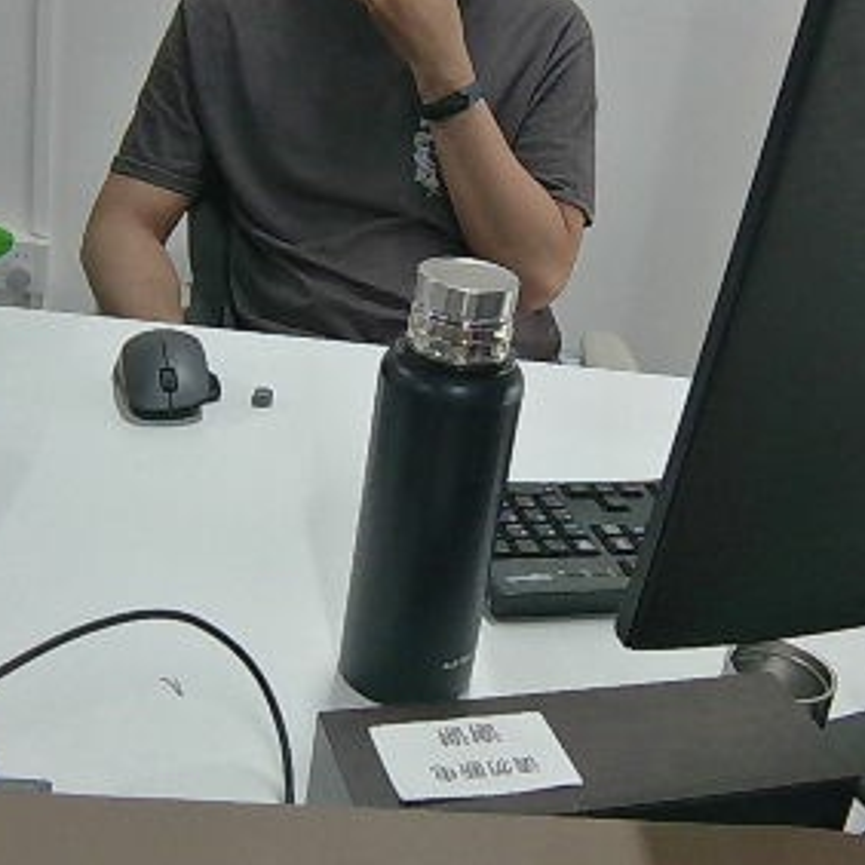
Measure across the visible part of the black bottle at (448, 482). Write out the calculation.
Actual size ≈ 6.6 cm
Edge pixels: (365, 471), (498, 490)
Size in the image = √((498 − 365)² + (490 − 471)²) = 134 px
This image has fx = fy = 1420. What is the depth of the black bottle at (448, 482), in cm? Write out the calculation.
Distance from the camera = focal length × actual size ÷ size in the image = 1420 × 6.6 ÷ 134 = 69.9 cm
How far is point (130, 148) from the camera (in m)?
1.507
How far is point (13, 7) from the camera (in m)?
2.170
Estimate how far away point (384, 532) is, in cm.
68.9
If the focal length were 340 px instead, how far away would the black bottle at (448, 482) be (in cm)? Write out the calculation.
Distance from the camera = focal length × actual size ÷ size in the image = 340 × 6.6 ÷ 134 = 16.7 cm
